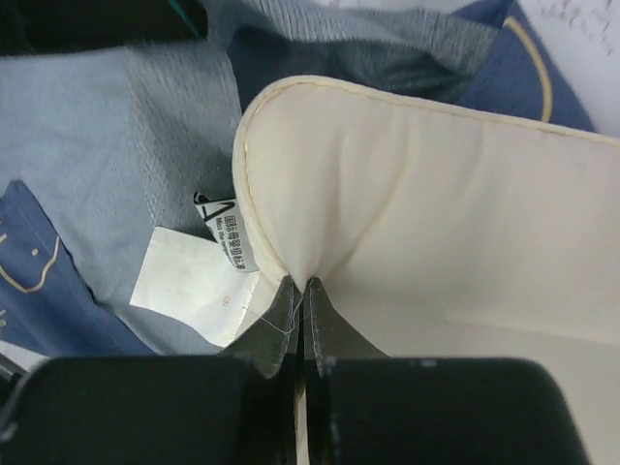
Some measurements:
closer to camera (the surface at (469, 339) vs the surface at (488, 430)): The surface at (488, 430).
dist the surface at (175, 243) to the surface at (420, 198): 13.1 cm.
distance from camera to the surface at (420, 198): 17.2 cm.
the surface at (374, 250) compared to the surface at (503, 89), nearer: The surface at (374, 250).
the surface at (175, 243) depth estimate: 20.9 cm.
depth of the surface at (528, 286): 18.7 cm.
